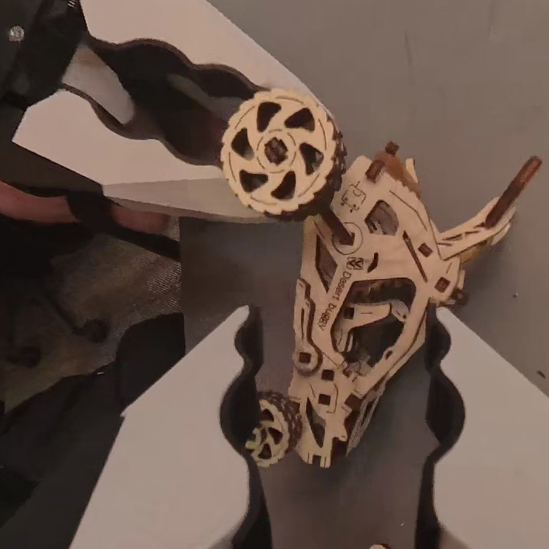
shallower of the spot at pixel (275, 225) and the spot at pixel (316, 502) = spot at pixel (316, 502)
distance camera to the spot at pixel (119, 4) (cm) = 19.9
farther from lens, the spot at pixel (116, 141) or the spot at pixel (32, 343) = spot at pixel (32, 343)
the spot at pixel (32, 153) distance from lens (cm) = 19.7
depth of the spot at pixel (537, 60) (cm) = 19.3
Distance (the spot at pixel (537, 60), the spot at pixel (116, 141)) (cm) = 15.8
